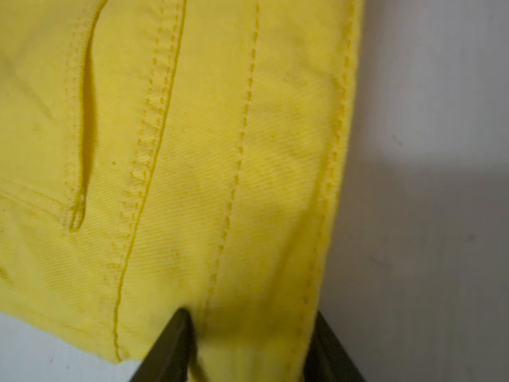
How big is the sideways gap from the hand to the fabric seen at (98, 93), and which way?
left: 5.9 centimetres
wrist view, how much up or down to line the jaws with the fabric?
up: 6.4 centimetres
